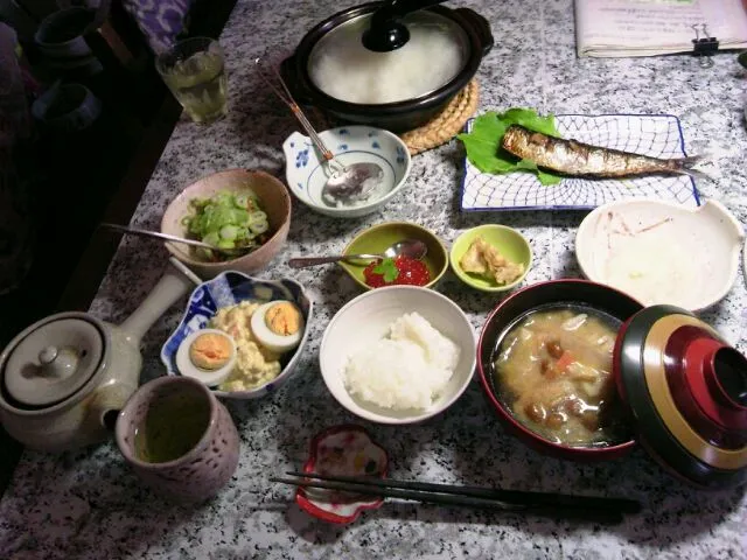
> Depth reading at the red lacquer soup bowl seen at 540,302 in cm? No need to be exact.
55 centimetres.
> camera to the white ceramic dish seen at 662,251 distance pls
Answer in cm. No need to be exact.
59 centimetres.
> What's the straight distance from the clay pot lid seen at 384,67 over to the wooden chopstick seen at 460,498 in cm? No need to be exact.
40 centimetres.
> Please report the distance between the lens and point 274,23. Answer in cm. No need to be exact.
89 centimetres.
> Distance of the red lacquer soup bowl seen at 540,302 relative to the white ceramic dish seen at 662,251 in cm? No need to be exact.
12 centimetres.
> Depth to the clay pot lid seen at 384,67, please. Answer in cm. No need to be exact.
70 centimetres.
